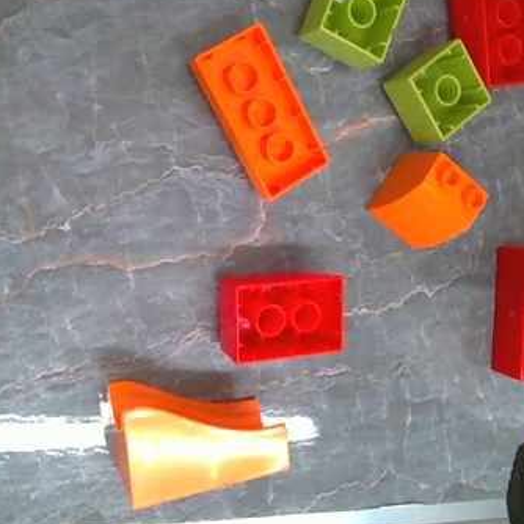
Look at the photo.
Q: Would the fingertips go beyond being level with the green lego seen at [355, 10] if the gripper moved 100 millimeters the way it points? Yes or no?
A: no
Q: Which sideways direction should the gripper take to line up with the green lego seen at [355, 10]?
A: right
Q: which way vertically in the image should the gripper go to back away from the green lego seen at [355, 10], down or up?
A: down
